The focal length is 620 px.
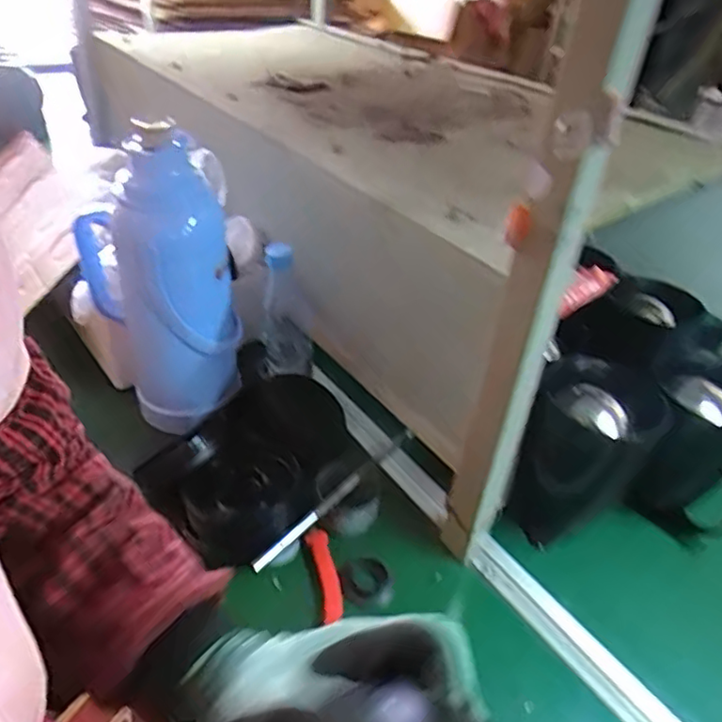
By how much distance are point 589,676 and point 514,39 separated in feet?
4.327

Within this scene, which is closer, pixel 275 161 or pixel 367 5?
pixel 275 161

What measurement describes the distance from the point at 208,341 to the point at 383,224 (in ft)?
0.841

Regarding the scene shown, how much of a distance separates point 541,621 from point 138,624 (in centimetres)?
44.2

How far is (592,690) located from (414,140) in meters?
0.596

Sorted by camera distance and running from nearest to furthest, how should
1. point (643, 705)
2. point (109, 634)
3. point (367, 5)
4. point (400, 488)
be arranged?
point (109, 634) → point (643, 705) → point (400, 488) → point (367, 5)

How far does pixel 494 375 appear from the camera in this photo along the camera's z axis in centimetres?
55.7

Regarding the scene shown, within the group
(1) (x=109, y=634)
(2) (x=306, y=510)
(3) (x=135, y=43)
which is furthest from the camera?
(3) (x=135, y=43)

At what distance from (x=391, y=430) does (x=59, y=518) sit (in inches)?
19.62

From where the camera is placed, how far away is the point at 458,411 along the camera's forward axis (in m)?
0.628

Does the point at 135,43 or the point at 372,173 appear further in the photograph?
the point at 135,43

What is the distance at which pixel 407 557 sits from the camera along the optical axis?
0.689 meters

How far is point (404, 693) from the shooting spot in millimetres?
281

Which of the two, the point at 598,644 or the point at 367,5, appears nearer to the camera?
the point at 598,644

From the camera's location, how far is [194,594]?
0.350 metres

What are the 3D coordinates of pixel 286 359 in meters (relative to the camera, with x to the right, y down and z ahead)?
(-0.097, -0.002, 0.806)

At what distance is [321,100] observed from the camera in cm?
80.2

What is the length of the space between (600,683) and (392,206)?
49.3 centimetres

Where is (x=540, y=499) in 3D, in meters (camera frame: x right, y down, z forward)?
(0.208, 0.161, 0.720)

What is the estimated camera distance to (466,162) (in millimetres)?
721

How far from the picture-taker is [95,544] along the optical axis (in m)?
0.362

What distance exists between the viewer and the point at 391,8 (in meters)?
1.604

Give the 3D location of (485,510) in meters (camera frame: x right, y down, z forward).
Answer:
(0.130, 0.156, 0.645)
